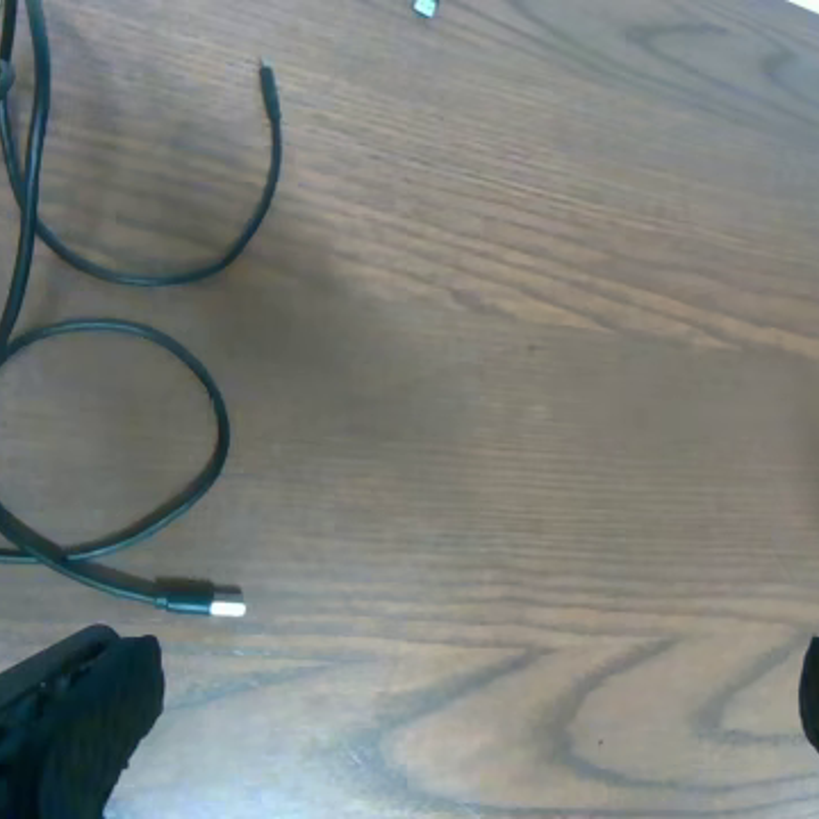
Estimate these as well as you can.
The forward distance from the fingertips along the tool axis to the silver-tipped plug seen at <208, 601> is 17.0 cm.
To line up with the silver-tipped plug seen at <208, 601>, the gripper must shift left.
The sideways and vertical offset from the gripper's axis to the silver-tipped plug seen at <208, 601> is 11.6 cm left and 13.5 cm down.
